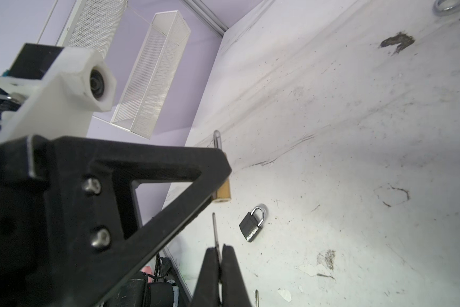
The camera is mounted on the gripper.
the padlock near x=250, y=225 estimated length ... 2.0 inches
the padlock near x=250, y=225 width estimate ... 1.2 inches
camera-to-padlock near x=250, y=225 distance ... 10.9 inches
